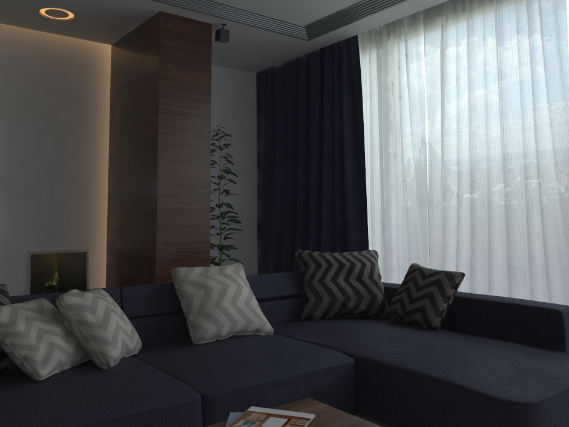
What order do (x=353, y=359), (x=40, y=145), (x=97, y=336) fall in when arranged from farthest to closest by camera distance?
1. (x=40, y=145)
2. (x=353, y=359)
3. (x=97, y=336)

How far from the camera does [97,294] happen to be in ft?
8.56

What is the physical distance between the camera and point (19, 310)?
233 centimetres

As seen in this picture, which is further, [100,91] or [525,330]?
[100,91]

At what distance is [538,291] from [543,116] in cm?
113

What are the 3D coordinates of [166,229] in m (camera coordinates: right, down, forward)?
(-0.88, 0.12, 4.05)

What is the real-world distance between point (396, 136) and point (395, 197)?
0.50 meters

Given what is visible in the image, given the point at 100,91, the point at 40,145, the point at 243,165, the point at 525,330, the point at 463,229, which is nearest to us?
the point at 525,330

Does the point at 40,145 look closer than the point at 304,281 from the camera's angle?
No

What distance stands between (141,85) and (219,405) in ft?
9.52

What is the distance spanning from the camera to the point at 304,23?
4290mm

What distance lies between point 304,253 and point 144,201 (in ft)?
4.53

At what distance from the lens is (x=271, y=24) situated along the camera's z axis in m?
4.29

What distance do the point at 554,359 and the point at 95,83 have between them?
167 inches

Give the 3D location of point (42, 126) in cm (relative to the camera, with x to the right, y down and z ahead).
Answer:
(-208, -75, 460)

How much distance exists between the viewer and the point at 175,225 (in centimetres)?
409

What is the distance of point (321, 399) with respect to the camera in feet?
8.09

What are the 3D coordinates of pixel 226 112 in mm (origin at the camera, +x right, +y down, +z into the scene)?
(-610, -1066, 5586)

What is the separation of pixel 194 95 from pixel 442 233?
7.16 ft

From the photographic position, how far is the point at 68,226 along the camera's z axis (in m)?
4.74

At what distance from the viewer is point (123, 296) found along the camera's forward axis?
2.87 meters

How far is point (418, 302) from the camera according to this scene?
318cm

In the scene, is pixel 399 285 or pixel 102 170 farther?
pixel 102 170
